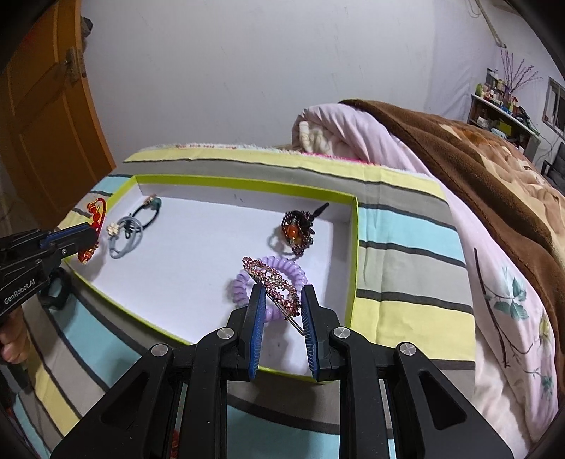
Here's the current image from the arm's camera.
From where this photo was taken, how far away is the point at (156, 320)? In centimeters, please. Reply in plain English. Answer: The depth of the point at (156, 320) is 14.2 cm.
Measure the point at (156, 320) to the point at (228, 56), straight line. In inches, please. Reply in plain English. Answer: distance from the point at (156, 320) to the point at (228, 56) is roughly 46.2 in
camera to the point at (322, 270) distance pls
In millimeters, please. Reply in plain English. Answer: From where the picture was taken, the point at (322, 270) is about 170 mm away.
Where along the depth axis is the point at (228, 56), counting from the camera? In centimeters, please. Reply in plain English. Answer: Looking through the camera, the point at (228, 56) is about 78.4 cm away.
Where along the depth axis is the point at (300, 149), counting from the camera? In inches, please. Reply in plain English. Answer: From where the picture was taken, the point at (300, 149) is about 22.4 in away.
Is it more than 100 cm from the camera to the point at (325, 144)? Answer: No
